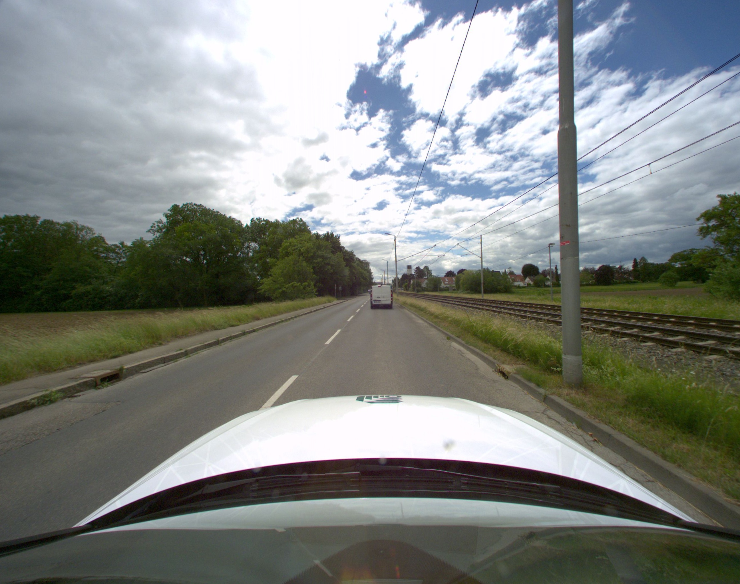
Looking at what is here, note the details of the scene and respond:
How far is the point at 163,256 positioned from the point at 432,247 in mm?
51734

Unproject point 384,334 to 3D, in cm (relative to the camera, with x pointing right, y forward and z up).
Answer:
(33, 946, -149)

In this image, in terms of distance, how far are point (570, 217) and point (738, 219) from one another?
29.9m

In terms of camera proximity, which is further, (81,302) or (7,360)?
(81,302)

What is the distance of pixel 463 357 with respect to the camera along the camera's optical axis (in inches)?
243

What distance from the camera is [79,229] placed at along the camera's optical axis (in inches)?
2645

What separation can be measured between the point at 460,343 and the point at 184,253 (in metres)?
62.7

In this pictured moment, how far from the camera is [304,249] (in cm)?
4996

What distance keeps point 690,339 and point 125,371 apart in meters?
13.8

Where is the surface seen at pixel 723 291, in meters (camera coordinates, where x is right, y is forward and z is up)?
(22.83, 18.17, -0.09)

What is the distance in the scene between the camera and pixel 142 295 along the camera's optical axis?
6236cm

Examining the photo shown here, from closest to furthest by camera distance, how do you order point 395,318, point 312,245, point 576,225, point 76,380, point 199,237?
point 576,225 → point 76,380 → point 395,318 → point 312,245 → point 199,237

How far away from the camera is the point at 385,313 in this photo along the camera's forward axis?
1780 cm

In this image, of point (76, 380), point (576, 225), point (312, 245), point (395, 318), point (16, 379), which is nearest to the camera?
point (576, 225)

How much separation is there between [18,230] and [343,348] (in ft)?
333

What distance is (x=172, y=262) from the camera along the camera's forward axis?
5912cm

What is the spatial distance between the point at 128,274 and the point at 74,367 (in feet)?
251

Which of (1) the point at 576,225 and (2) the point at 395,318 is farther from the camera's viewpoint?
(2) the point at 395,318

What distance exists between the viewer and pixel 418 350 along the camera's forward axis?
7040mm

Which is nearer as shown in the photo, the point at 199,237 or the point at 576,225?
the point at 576,225

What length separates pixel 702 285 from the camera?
21.1 m

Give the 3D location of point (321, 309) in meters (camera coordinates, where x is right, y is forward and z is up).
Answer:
(-4.90, 25.31, -1.70)

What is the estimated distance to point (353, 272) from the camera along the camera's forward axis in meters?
67.3
